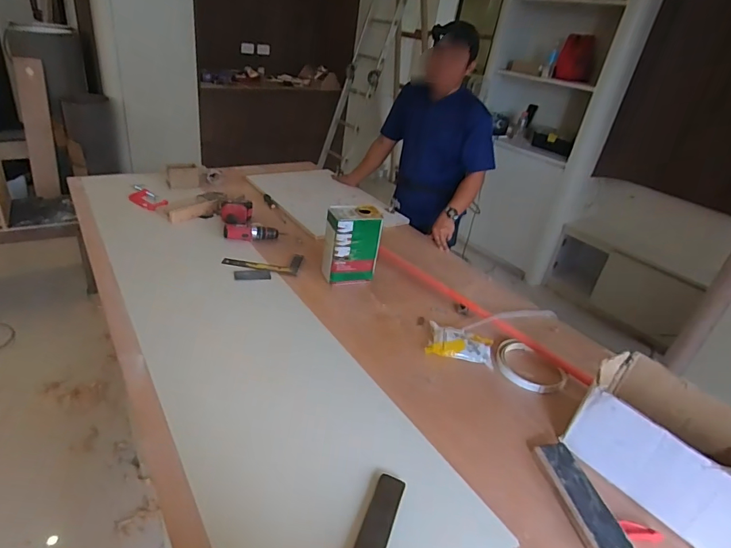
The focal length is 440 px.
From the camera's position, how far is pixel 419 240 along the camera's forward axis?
178.3 cm

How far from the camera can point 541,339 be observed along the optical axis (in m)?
1.381

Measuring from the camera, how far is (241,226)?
156.4 centimetres

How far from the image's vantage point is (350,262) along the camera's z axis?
1386 millimetres

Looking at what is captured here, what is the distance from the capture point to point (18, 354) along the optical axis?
1.890 meters

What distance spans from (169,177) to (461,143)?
1259 mm

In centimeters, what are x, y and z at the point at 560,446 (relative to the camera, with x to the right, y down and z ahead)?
(40.3, 35.8, 95.4)

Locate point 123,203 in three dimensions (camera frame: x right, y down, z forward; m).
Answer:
(-0.942, -0.277, 1.649)

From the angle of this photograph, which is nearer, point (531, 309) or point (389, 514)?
point (389, 514)

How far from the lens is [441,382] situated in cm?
110.4

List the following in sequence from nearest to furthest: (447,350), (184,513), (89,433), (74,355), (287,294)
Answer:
(184,513)
(447,350)
(287,294)
(89,433)
(74,355)

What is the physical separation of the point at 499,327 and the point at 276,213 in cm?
98.5

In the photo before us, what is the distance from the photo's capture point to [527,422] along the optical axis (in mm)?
1036

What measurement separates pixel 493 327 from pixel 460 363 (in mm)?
158

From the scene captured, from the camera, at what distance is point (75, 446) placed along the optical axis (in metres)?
1.607

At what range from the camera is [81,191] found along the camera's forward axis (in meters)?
1.678

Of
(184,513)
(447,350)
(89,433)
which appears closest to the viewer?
(184,513)

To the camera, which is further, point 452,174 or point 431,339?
point 452,174

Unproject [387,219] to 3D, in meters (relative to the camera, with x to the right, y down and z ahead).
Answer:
(0.091, -0.239, 1.918)

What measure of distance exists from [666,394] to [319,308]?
845mm

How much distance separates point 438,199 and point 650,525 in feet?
4.490

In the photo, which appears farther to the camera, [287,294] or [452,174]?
[452,174]

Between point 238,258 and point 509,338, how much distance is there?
877mm
